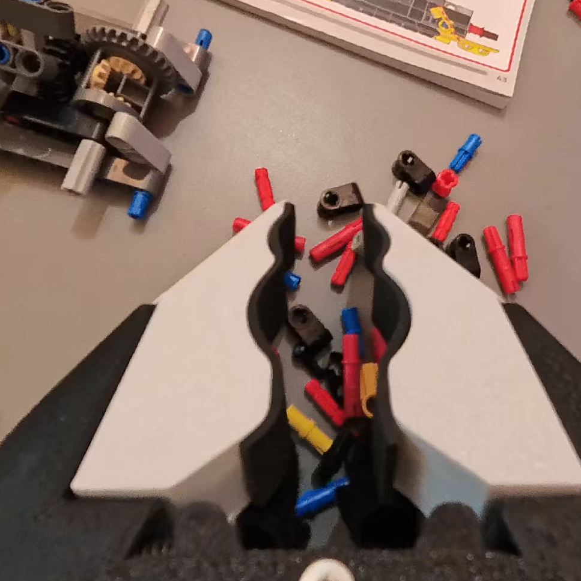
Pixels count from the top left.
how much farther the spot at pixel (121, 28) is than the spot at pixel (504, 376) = 7.6 centimeters
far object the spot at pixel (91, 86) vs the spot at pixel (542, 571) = the spot at pixel (91, 86)
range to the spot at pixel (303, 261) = 15.8 centimeters
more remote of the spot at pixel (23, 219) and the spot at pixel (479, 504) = the spot at pixel (23, 219)
